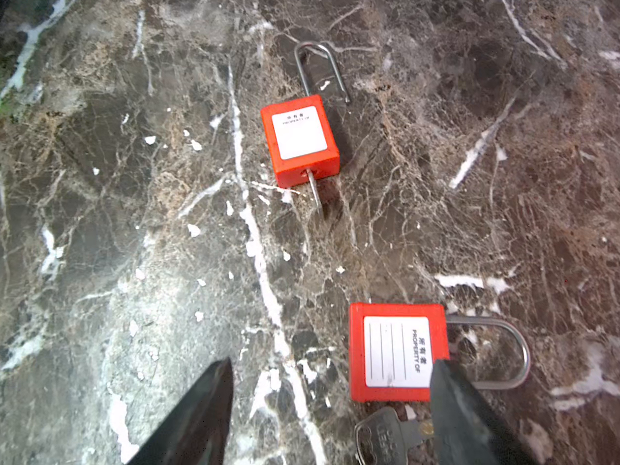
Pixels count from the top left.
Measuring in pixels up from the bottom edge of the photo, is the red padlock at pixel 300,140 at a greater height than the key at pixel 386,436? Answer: yes
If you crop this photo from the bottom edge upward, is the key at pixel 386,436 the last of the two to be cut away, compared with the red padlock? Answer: no
